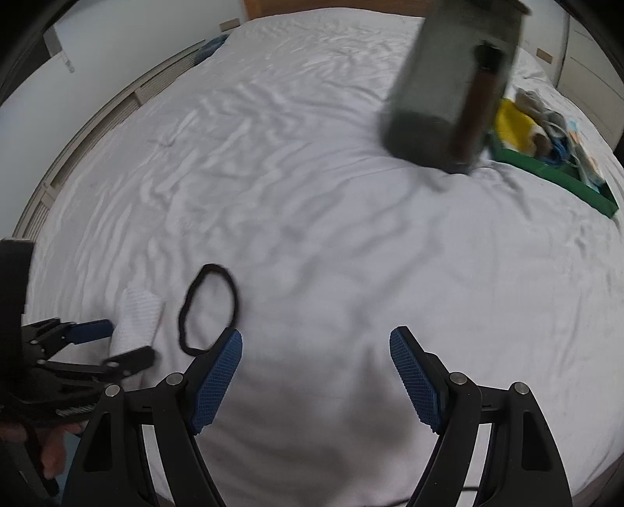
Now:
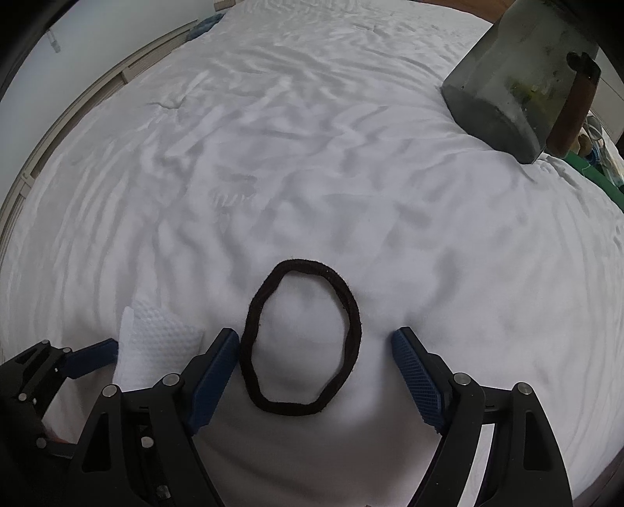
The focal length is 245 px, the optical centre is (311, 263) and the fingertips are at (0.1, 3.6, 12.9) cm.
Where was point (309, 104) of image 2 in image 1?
[252, 148]
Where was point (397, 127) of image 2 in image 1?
[311, 161]
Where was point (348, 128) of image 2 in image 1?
[273, 167]
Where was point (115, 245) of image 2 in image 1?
[121, 253]
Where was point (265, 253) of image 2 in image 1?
[200, 260]
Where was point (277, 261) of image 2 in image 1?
[203, 264]
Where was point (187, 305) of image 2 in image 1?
[160, 289]
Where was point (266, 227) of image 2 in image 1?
[204, 244]
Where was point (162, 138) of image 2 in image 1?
[156, 175]
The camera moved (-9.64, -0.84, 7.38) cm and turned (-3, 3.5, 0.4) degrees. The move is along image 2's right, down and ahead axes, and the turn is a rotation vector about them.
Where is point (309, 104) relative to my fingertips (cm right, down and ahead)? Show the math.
In image 1: (252, 148)
Lens distortion: too large to triangulate
Estimated depth ≈ 21.7 cm
Right of the camera ≈ -0.3 cm
Down from the camera ≈ -16.7 cm
From the fingertips = (right, down, depth) − fingertips = (-0.3, -16.7, 21.7) − (0.1, 3.6, 12.9) = (-0.4, -20.3, 8.8) cm
Is that point where the fingertips would close? no
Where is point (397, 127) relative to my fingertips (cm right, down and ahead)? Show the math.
In image 1: (311, 161)
Lens distortion: too large to triangulate
Estimated depth ≈ 19.0 cm
Right of the camera ≈ 7.9 cm
Down from the camera ≈ -12.6 cm
From the fingertips = (right, down, depth) − fingertips = (7.9, -12.6, 19.0) − (0.1, 3.6, 12.9) = (7.8, -16.2, 6.1) cm
Is that point where the fingertips would close? no
